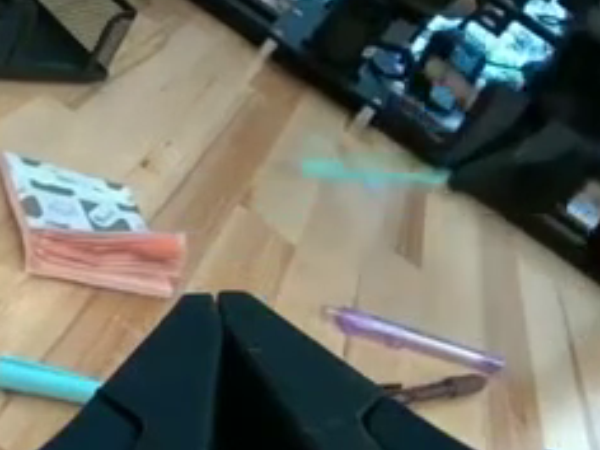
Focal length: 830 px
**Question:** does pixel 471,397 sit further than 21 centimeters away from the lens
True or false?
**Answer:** True.

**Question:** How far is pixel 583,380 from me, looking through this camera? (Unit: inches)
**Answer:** Around 24.2 inches.

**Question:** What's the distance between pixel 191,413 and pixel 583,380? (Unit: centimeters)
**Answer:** It comes to 58.7 centimeters.

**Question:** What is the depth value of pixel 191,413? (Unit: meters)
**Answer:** It's roughly 0.072 meters from the lens.

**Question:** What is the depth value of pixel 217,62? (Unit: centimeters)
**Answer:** Pixel 217,62 sits about 67.4 centimeters away.

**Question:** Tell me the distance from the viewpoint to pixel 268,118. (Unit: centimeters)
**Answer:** 64.3 centimeters.

